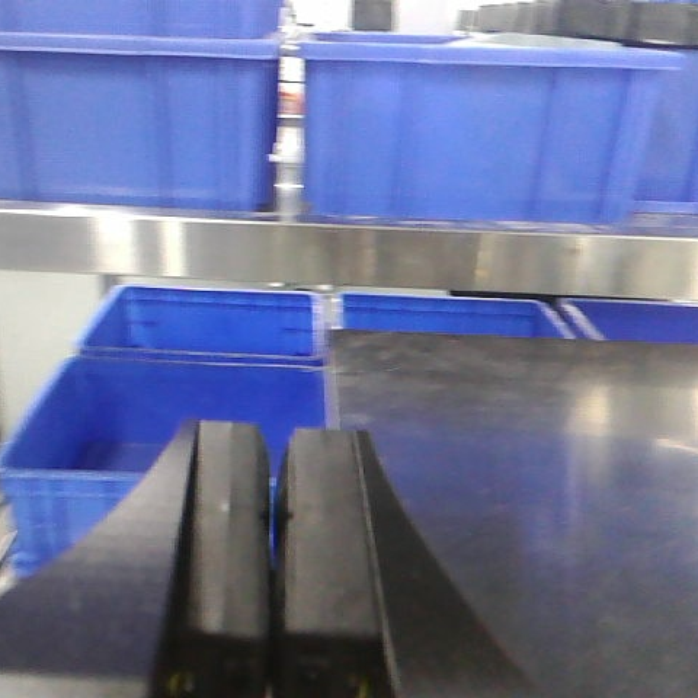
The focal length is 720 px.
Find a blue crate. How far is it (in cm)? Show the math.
Location: (96, 119)
Endpoints: (78, 201), (83, 36)
Apparent size = sqrt((83 - 78)^2 + (201 - 36)^2) = 165 px
Actual size: about 15.6 cm
Distance = focal length * actual size / apparent size = 720 * 15.6 / 165 = 68.1 cm
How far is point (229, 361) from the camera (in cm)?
117.4
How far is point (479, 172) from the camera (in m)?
0.703
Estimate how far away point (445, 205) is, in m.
0.717
